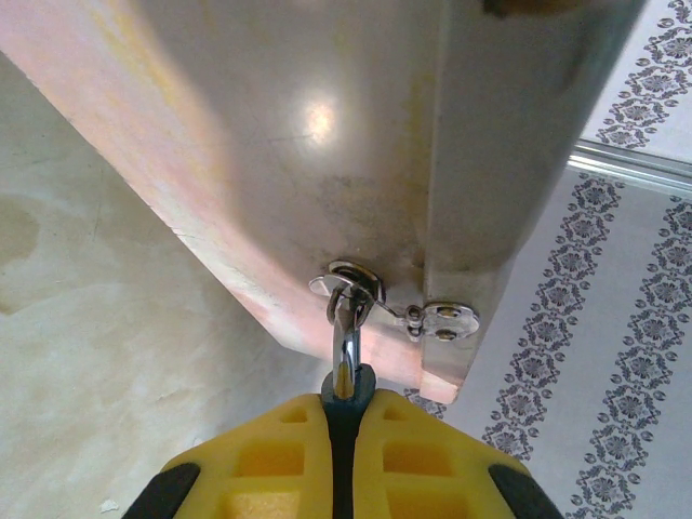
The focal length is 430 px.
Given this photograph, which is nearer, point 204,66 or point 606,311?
point 204,66

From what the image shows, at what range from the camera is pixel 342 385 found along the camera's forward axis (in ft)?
0.268

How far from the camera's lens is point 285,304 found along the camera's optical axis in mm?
132

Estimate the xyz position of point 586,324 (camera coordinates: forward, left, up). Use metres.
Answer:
(0.644, -0.378, -0.094)

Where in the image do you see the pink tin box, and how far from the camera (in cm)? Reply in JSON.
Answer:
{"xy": [270, 162], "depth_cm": 6.5}

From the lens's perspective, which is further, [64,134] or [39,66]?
[64,134]

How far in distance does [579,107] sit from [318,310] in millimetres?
94

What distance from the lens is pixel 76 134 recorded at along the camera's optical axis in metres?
0.106

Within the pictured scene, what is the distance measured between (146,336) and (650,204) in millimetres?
772

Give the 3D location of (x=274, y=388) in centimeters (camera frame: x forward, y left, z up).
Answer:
(28.3, 4.3, -8.3)

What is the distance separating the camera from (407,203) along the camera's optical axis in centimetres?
6.1

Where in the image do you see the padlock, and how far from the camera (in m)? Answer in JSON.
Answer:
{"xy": [348, 389], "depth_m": 0.082}

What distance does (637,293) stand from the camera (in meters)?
0.638

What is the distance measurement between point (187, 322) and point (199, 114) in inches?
5.06

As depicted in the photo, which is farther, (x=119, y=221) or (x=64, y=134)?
(x=119, y=221)

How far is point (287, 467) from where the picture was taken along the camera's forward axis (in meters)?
0.071

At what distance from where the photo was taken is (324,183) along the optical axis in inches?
2.53

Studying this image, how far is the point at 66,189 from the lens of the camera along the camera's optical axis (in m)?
0.108

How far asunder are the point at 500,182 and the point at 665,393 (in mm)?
727

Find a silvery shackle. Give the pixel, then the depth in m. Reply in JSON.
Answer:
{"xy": [346, 335], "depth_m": 0.081}
